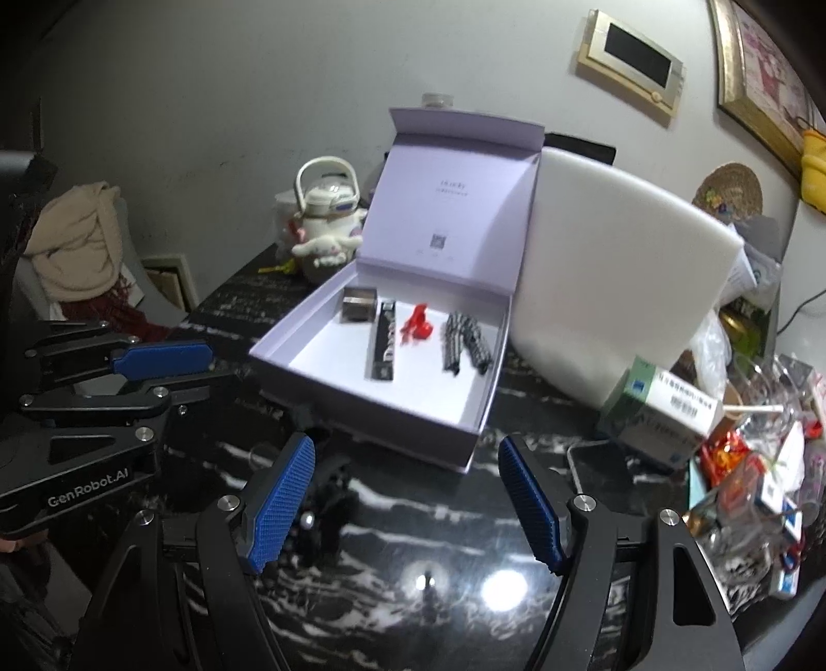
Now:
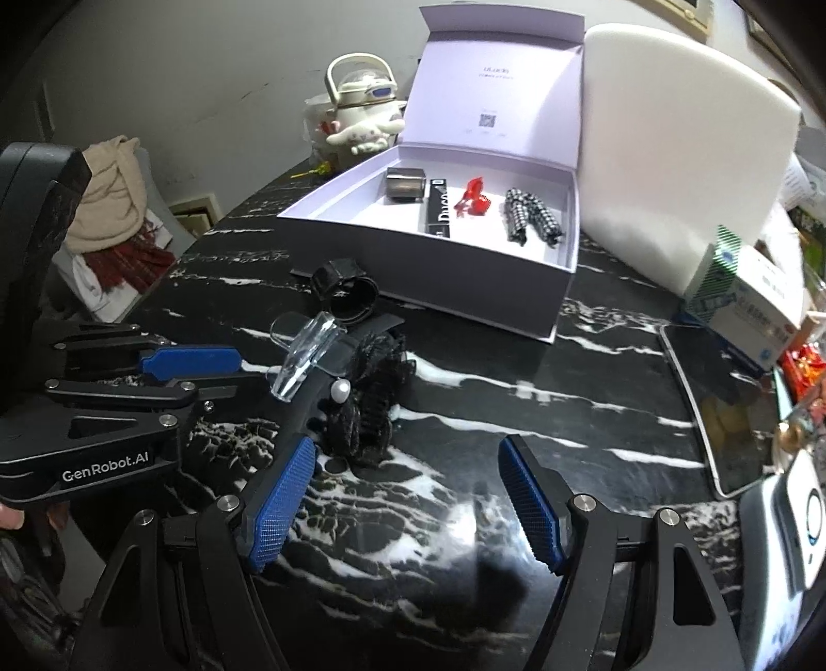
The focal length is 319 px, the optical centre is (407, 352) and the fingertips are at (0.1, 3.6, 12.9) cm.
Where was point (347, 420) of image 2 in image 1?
[312, 532]
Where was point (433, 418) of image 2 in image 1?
[371, 533]
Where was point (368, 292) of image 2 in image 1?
[325, 434]
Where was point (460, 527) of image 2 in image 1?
[390, 606]
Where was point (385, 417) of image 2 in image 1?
[338, 536]
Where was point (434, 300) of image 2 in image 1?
[376, 438]
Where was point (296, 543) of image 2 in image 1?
[280, 614]
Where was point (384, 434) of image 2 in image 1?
[338, 544]
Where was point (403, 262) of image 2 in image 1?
[351, 411]
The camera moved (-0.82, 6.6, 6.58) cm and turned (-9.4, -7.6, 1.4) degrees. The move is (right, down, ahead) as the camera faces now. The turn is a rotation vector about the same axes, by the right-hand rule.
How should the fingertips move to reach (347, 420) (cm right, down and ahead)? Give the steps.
Match in image 1: (312, 532)
Lens distortion: too large to triangulate
Depth by eye ≈ 14.1 cm
Right of the camera = (x - centre x) * depth / focal length = (347 - 407) * 14.1 / 319 = -2.7 cm
Down from the camera = (y - centre y) * depth / focal length = (420 - 352) * 14.1 / 319 = 3.0 cm
Offset = (right, down, depth) - fingertips = (-2.7, 3.0, 14.1) - (0.1, 3.6, 12.9) = (-2.8, -0.6, 1.2) cm
If I closed now, would that point be between the fingertips? maybe
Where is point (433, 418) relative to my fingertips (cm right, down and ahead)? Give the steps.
Match in image 1: (371, 533)
Lens distortion: too large to triangulate
Depth by eye ≈ 17.2 cm
Right of the camera = (x - centre x) * depth / focal length = (433 - 407) * 17.2 / 319 = 1.4 cm
Down from the camera = (y - centre y) * depth / focal length = (418 - 352) * 17.2 / 319 = 3.6 cm
Offset = (right, down, depth) - fingertips = (1.4, 3.6, 17.2) - (0.1, 3.6, 12.9) = (1.3, 0.0, 4.3) cm
If I closed now, would that point be between the fingertips? no
